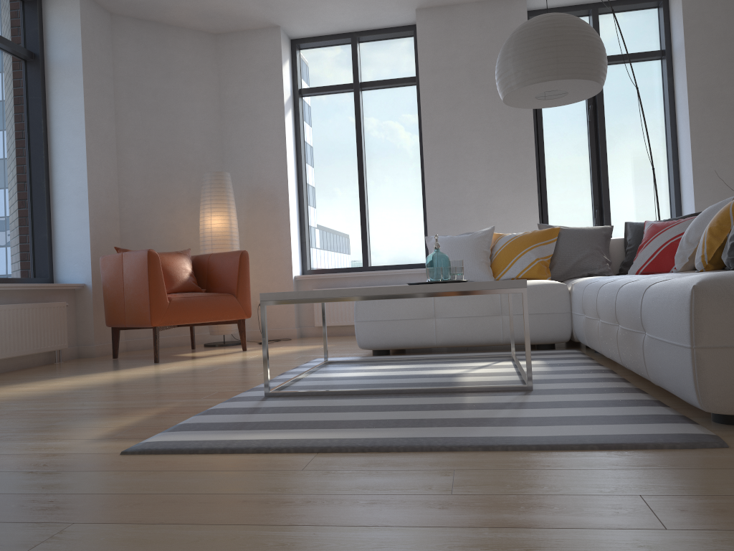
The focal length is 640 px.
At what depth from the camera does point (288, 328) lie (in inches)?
239

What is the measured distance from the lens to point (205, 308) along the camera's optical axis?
4.68 metres

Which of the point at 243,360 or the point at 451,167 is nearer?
the point at 243,360

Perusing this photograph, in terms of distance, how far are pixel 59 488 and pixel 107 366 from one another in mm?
2990

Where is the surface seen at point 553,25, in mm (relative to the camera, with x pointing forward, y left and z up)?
(3296, -964, 1295)

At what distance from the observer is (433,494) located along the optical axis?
1.34 metres

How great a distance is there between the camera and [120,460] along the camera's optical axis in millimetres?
1763

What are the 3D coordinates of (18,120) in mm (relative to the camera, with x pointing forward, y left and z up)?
(5077, 2785, 1239)

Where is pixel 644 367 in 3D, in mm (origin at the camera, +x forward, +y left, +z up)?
(2257, -984, -327)

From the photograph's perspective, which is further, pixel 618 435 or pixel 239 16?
pixel 239 16

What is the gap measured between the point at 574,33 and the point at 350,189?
135 inches

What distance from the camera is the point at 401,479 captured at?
1.46m

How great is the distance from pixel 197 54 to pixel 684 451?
572 centimetres

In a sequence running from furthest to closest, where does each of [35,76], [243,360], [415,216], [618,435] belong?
1. [415,216]
2. [35,76]
3. [243,360]
4. [618,435]

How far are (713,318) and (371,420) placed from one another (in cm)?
105

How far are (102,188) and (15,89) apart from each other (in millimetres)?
987

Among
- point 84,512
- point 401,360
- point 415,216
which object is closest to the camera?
point 84,512

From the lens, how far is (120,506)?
1.37 meters

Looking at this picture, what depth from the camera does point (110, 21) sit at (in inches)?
222

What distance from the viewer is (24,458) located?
1.85m

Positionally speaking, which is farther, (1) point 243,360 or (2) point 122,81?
(2) point 122,81

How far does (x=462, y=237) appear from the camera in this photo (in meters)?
4.72

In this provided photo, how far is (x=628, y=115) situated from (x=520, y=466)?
17.5ft
